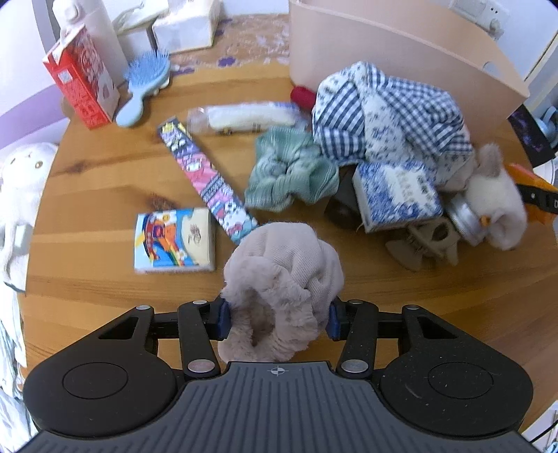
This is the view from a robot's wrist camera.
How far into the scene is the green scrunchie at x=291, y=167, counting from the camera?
Around 0.183 metres.
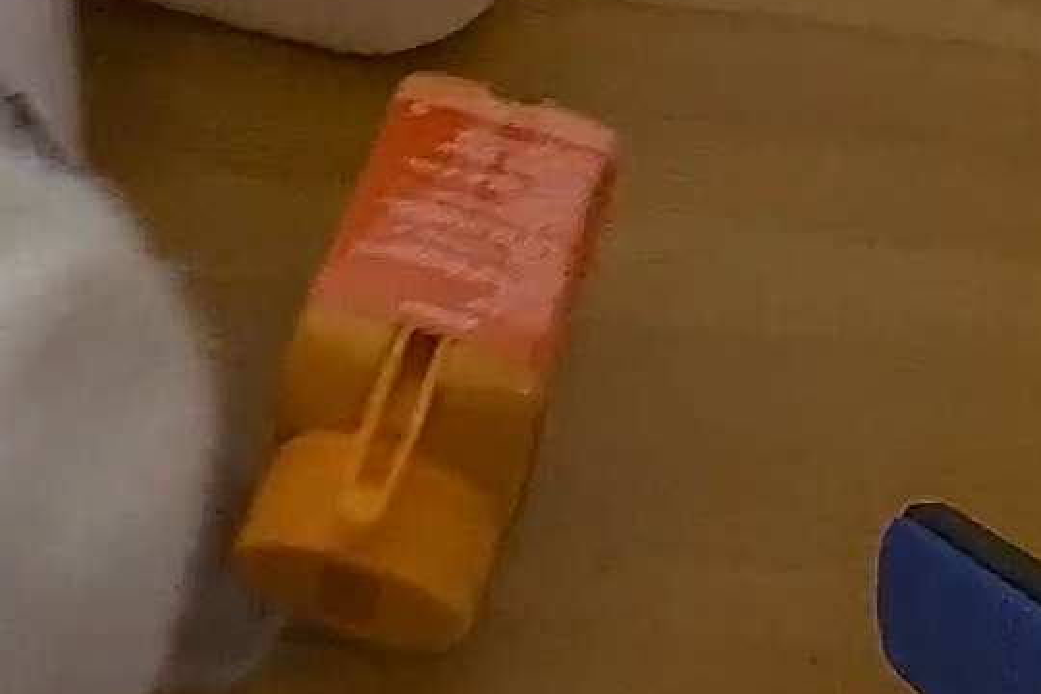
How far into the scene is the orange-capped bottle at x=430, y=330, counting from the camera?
Around 0.180 metres.
